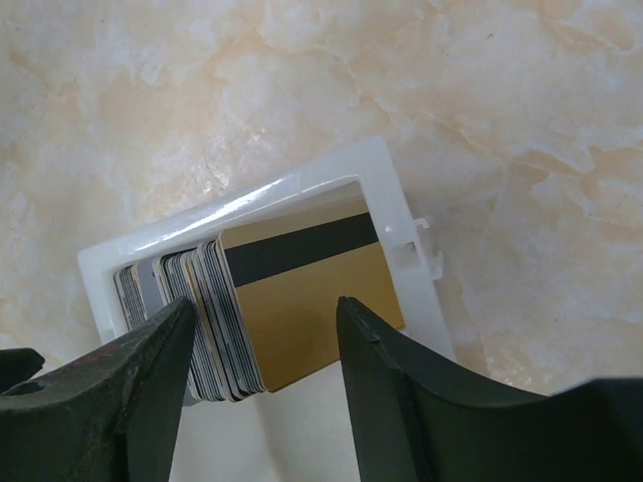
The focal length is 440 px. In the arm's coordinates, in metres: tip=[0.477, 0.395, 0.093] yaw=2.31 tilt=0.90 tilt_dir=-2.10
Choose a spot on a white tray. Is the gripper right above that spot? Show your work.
White tray: pixel (138, 246)
Going straight down, the gripper lands at: (267, 303)
Gap right in the image ~ -0.048 m
Gap up in the image ~ 0.019 m
Image right, in the arm's axes = (cos(yaw), sin(yaw)) = (cos(2.31), sin(2.31)) = (-0.674, 0.739)
Image up, in the arm's axes = (-sin(yaw), cos(yaw)) = (-0.739, -0.674)
Move = gap right * image right + gap up * image up = -0.048 * (-0.674, 0.739) + 0.019 * (-0.739, -0.674) = (0.018, -0.048) m
Target = tip + move = (0.477, 0.395) + (0.018, -0.048) = (0.495, 0.347) m
Length of the move = sqrt(0.018**2 + (-0.048)**2) = 0.051 m
Lined up (within 0.02 m)? 0.051 >= 0.02, so no
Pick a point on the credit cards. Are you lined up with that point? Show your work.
Credit cards: pixel (295, 306)
Going straight down, the gripper lands at: (267, 303)
Gap right in the image ~ 0.010 m
Gap up in the image ~ -0.001 m
Image right, in the arm's axes = (cos(yaw), sin(yaw)) = (cos(2.31), sin(2.31)) = (-0.674, 0.739)
Image up, in the arm's axes = (-sin(yaw), cos(yaw)) = (-0.739, -0.674)
Move = gap right * image right + gap up * image up = 0.010 * (-0.674, 0.739) + (-0.001) * (-0.739, -0.674) = (-0.006, 0.008) m
Target = tip + move = (0.477, 0.395) + (-0.006, 0.008) = (0.471, 0.403) m
Length of the move = sqrt((-0.006)**2 + 0.008**2) = 0.010 m
Lined up (within 0.02 m)? 0.010 < 0.02, so yes
